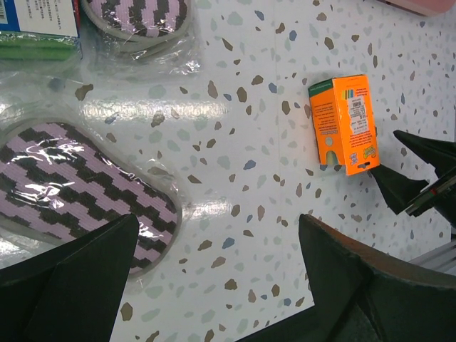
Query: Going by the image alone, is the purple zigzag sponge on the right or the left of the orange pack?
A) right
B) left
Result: B) left
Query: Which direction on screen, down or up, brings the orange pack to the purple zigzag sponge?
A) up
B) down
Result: B) down
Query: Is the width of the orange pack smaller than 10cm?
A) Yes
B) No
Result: A) Yes
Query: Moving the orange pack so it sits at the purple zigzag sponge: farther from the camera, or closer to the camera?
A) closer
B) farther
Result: A) closer
